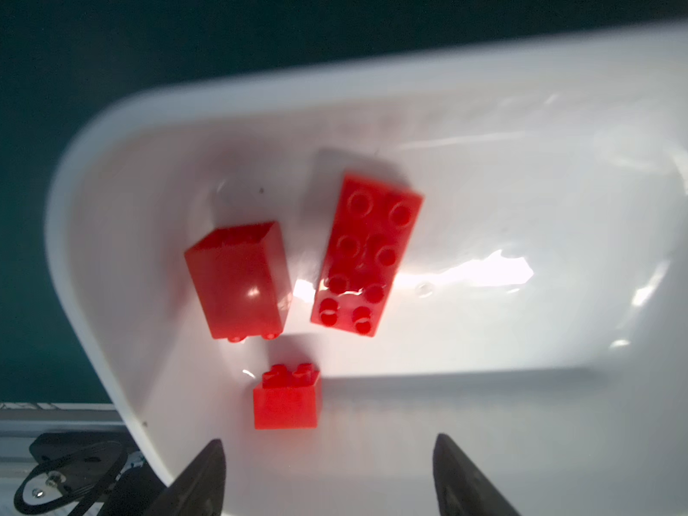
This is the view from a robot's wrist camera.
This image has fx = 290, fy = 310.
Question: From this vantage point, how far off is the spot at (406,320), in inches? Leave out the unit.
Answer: 6.2

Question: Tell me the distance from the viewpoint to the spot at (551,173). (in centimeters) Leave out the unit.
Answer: 12.8

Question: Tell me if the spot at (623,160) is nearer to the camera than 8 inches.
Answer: yep

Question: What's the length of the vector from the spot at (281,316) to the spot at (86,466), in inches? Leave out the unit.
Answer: 8.6

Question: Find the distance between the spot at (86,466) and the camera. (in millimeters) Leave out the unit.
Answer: 195

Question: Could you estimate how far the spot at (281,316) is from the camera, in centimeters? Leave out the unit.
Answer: 12.5

